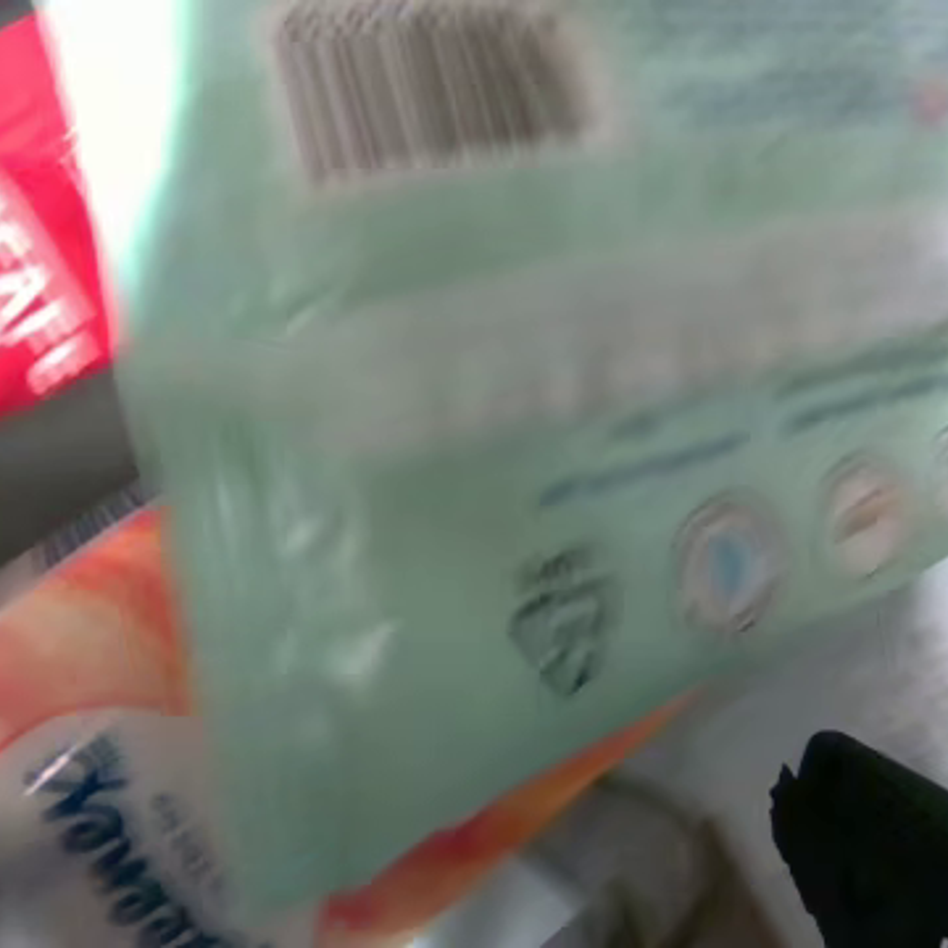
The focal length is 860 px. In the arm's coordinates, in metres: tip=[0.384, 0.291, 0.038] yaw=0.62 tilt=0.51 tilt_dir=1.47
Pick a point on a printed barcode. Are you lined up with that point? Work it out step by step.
Printed barcode: at (472, 56)
Where the gripper would land: (370, 777)
Offset right in the picture ≈ 0.007 m
Offset up in the picture ≈ 0.076 m
Picture right, in the arm's axes = (cos(yaw), sin(yaw)) = (cos(0.62), sin(0.62)) = (0.814, 0.581)
Picture up, in the arm's axes = (-sin(yaw), cos(yaw)) = (-0.581, 0.814)
Move = offset right × picture right + offset up × picture up = 0.007 × (0.814, 0.581) + 0.076 × (-0.581, 0.814) = (-0.038, 0.066) m
New position = tip + move = (0.384, 0.291) + (-0.038, 0.066) = (0.346, 0.357) m
Distance to move = √((-0.038)² + 0.066²) = 0.076 m
Lined up (within 0.02 m)? 0.076 ≥ 0.02, so no
